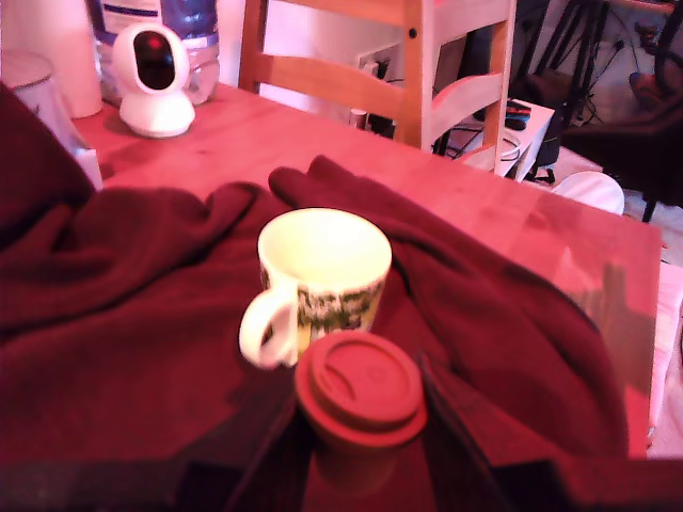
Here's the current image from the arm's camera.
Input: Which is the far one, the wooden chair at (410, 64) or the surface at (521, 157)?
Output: The surface at (521, 157)
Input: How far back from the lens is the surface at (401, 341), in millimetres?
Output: ~343mm
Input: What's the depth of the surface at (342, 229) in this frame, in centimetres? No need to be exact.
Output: ~33cm
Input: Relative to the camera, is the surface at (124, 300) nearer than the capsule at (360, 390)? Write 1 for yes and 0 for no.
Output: 0
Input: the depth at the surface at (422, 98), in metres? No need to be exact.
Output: ~0.66m
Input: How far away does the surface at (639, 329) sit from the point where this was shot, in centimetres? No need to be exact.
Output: ~39cm
